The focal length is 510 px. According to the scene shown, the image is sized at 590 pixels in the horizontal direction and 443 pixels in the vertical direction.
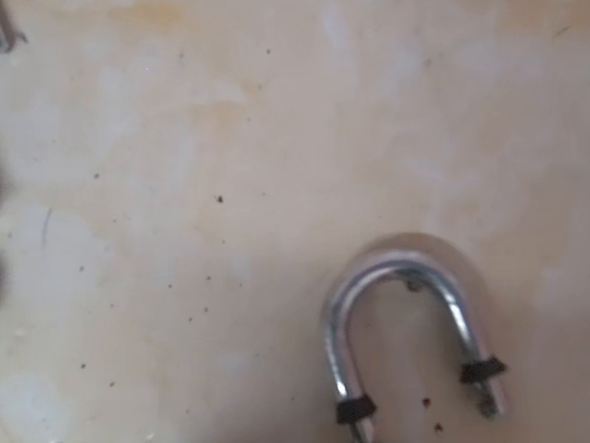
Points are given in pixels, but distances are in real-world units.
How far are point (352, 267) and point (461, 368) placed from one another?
1.15 inches

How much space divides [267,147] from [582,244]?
67 mm

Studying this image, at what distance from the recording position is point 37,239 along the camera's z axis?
11.0 centimetres

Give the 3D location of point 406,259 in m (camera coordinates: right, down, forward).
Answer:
(0.023, 0.008, 0.105)

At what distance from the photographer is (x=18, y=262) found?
0.110 meters

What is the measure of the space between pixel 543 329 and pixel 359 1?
0.074 m

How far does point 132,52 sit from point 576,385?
11.4 cm

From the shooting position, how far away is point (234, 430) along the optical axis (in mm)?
103

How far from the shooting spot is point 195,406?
0.104m

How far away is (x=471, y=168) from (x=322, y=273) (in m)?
0.036

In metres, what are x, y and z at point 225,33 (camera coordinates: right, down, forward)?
(-0.015, -0.037, 0.114)

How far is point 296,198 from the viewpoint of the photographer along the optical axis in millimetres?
108

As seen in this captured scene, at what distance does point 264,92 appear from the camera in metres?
0.112

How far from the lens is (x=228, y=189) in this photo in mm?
109

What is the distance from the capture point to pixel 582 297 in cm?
10.2

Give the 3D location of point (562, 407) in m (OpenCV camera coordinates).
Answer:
(0.054, 0.035, 0.100)

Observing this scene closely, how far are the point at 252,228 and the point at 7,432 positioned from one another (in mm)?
68

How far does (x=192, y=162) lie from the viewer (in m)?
0.111
